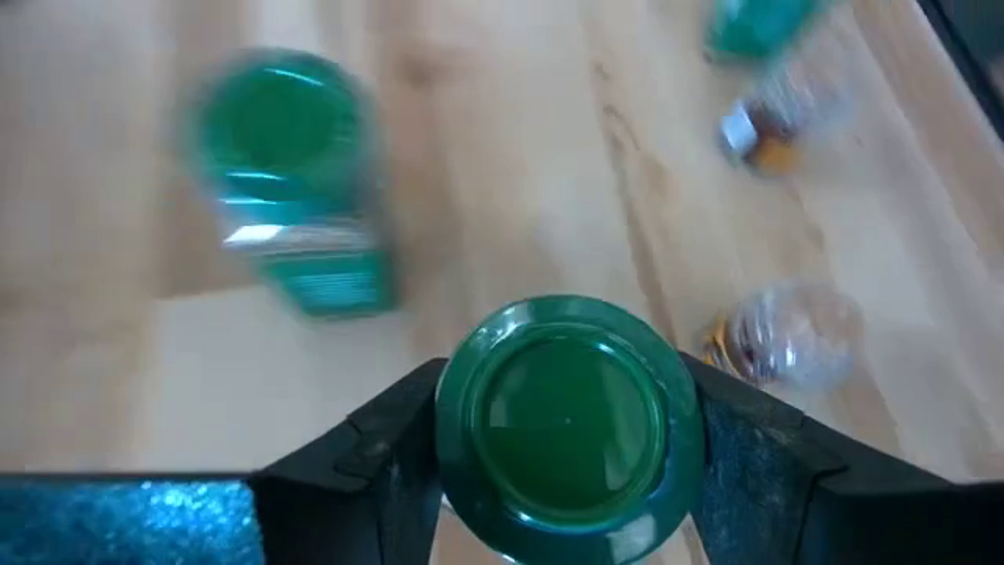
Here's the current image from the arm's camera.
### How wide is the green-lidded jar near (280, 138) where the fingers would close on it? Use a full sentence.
The green-lidded jar near (280, 138) is roughly 4.1 centimeters across.

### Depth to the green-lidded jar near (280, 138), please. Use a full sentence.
Measured from the camera, the green-lidded jar near (280, 138) is 12.4 centimeters away.

